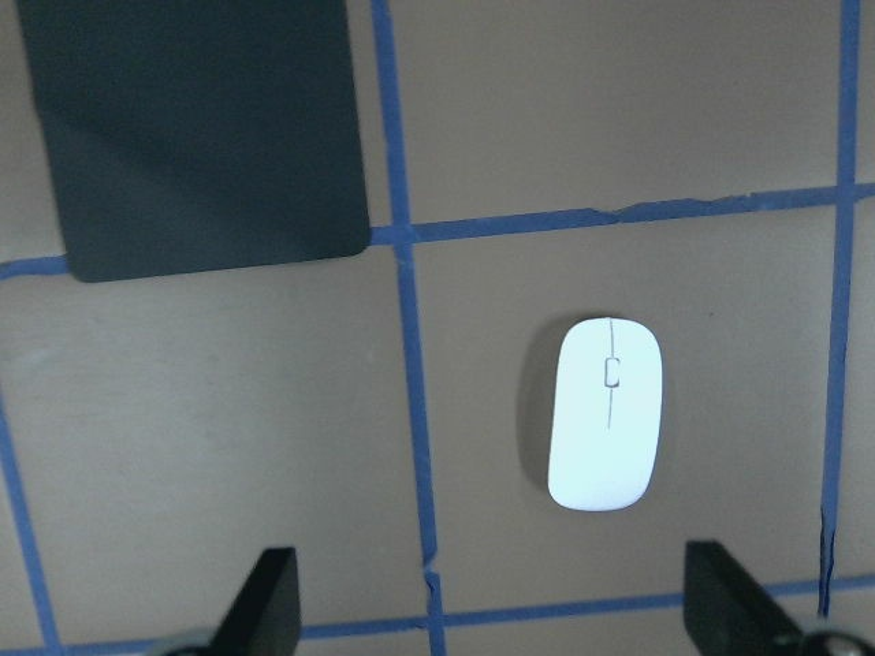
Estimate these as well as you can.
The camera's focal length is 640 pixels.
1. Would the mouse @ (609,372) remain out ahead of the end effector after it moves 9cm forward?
yes
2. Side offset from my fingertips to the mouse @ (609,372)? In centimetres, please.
Just about 8cm to the right.
